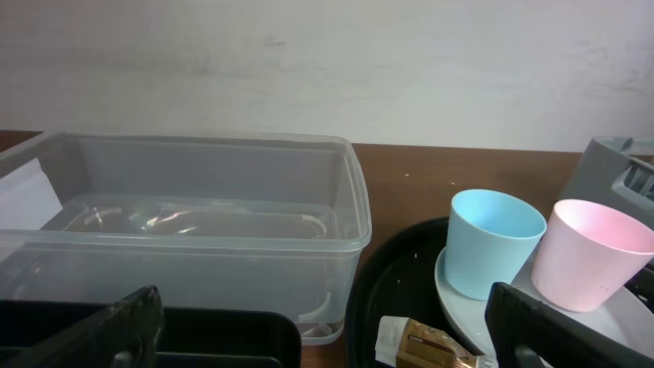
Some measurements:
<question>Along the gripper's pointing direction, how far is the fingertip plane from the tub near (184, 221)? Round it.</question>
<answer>I'd say 26 centimeters.</answer>
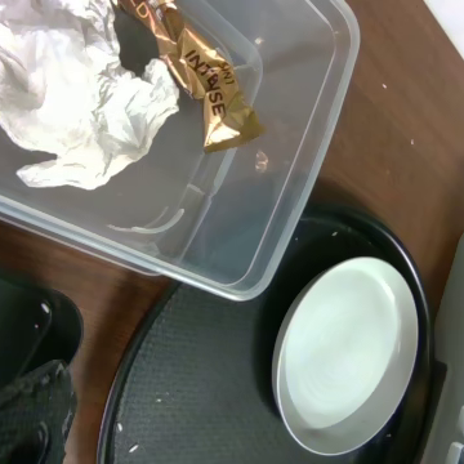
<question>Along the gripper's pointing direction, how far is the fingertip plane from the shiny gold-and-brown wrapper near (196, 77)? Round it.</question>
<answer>I'd say 22 centimeters.</answer>
